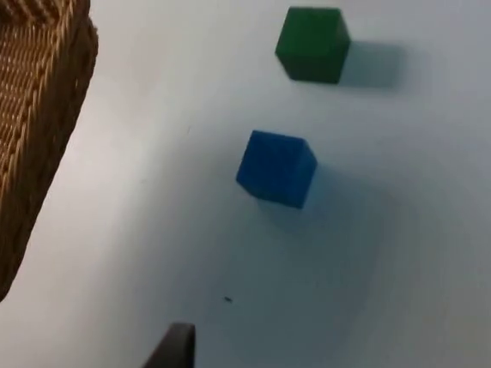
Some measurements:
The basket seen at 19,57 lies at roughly 17 inches from the camera.
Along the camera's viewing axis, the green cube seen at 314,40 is 18 inches out.
